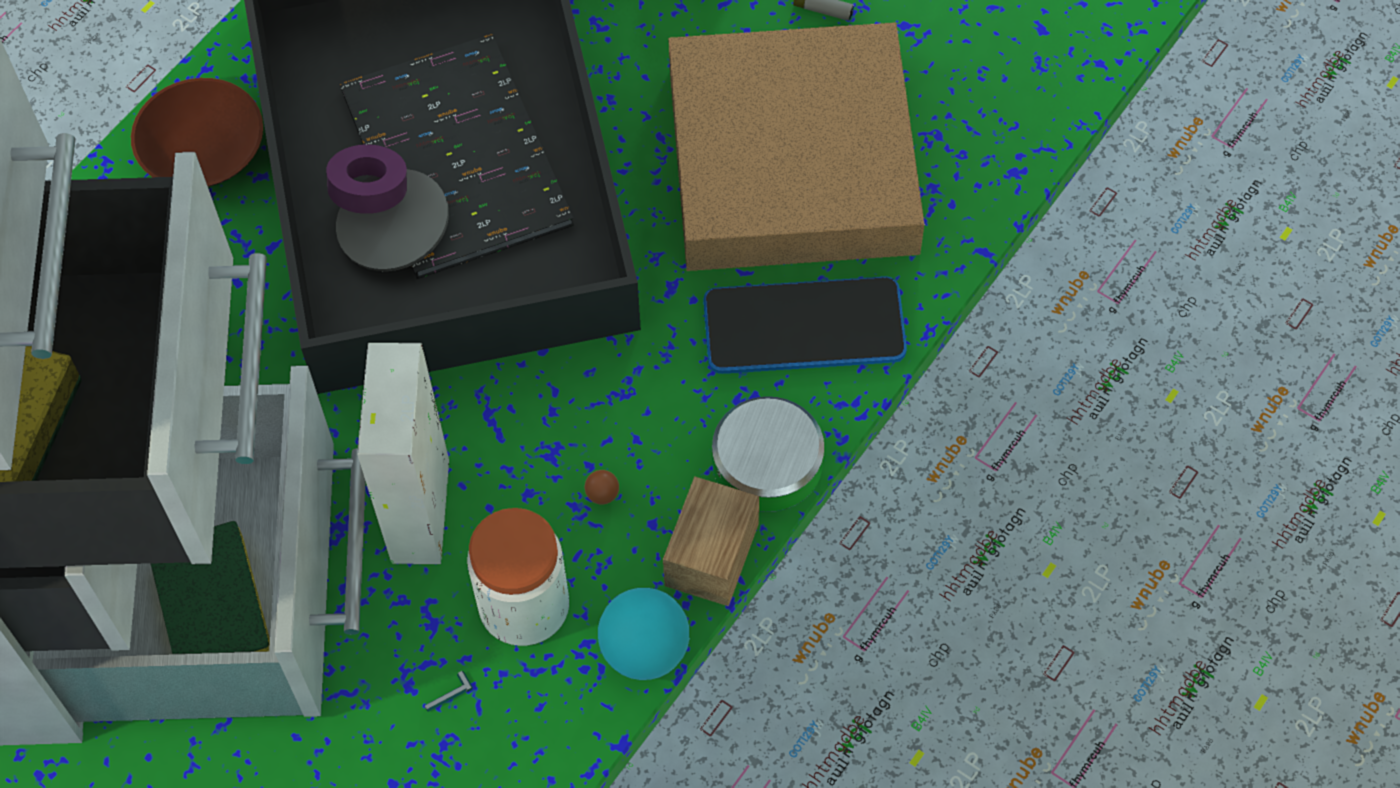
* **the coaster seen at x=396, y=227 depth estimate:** 6.3 ft
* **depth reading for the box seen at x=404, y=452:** 5.3 ft
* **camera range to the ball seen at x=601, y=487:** 5.9 ft
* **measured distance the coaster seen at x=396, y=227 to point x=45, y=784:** 1.7 ft
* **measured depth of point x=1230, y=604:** 8.9 ft
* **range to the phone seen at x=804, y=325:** 6.1 ft
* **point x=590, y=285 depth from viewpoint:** 6.0 ft
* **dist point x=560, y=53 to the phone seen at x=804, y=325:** 1.1 ft
